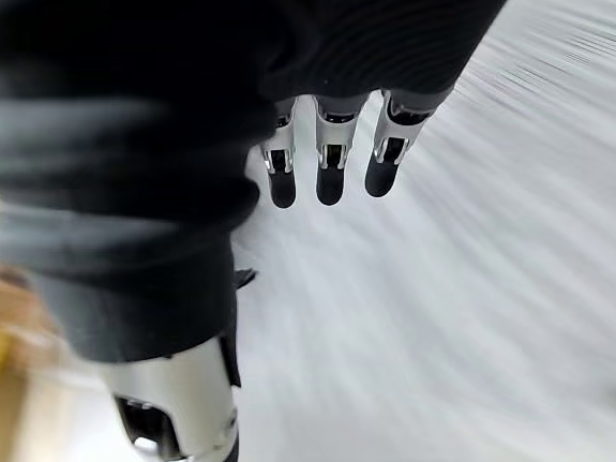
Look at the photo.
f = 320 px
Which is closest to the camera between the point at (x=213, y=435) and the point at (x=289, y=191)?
the point at (x=213, y=435)
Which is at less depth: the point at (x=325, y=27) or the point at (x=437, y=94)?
the point at (x=325, y=27)
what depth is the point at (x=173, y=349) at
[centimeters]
~6.7 cm
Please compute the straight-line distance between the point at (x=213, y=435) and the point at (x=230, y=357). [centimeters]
~2.2 cm
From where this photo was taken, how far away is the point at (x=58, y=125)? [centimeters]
~4.3 cm
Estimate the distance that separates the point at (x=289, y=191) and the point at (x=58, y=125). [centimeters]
~15.2 cm
